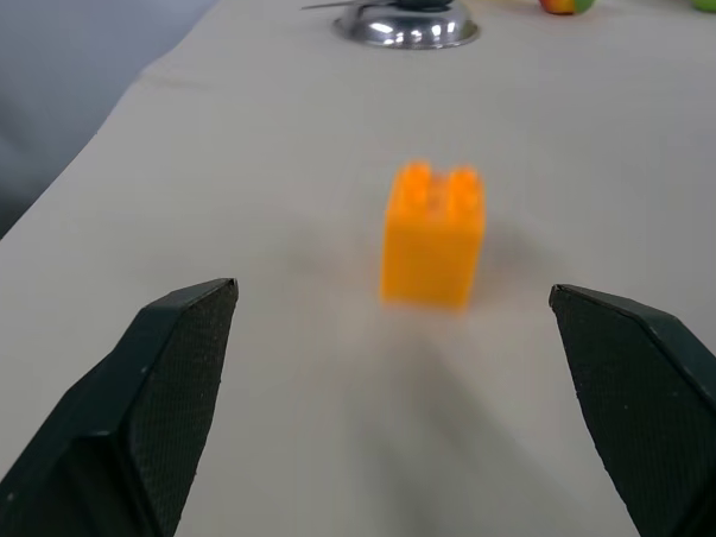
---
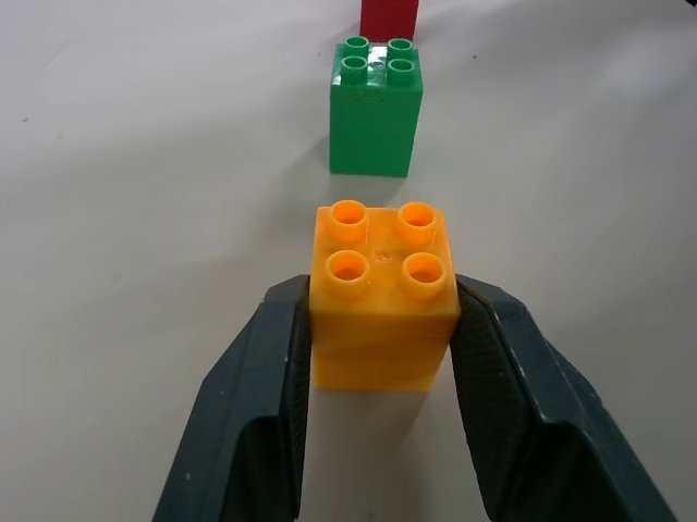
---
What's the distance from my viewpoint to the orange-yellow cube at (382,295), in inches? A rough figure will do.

4 in

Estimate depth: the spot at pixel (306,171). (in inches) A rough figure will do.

7 in

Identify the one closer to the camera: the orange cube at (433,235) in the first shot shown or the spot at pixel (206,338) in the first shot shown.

The spot at pixel (206,338) in the first shot shown

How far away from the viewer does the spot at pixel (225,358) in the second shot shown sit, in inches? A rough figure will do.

3 in

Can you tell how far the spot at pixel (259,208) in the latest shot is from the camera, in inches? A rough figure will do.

7 in

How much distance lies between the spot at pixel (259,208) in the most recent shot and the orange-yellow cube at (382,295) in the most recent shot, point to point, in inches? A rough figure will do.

4 in

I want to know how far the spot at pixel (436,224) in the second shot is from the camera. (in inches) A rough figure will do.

4 in

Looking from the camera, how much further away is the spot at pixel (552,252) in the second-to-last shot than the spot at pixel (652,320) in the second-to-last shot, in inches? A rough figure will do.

5 in

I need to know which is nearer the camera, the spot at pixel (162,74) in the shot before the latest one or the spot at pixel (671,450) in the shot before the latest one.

The spot at pixel (671,450) in the shot before the latest one

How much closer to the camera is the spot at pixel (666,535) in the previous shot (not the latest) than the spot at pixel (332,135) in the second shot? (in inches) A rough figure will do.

4 in

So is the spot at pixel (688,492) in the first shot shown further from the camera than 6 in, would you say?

No

